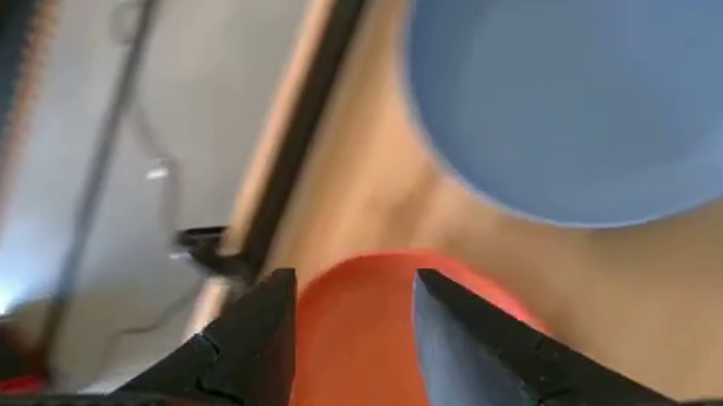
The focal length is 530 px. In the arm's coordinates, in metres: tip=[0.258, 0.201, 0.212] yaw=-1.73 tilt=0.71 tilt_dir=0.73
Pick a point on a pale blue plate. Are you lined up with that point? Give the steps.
Pale blue plate: at (618, 26)
Where the gripper would land if lowered straight down: (551, 260)
Gap right in the picture ≈ 0.039 m
Gap up in the picture ≈ 0.124 m
Picture right, in the arm's axes = (cos(yaw), sin(yaw)) = (cos(-1.73), sin(-1.73)) = (-0.159, -0.987)
Picture up, in the arm's axes = (-sin(yaw), cos(yaw)) = (0.987, -0.159)
Move = gap right × picture right + gap up × picture up = 0.039 × (-0.159, -0.987) + 0.124 × (0.987, -0.159) = (0.116, -0.058) m
New position = tip + move = (0.258, 0.201) + (0.116, -0.058) = (0.374, 0.143) m
Length of the move = √(0.116² + (-0.058)²) = 0.130 m
Lined up (within 0.02 m)? 0.130 ≥ 0.02, so no
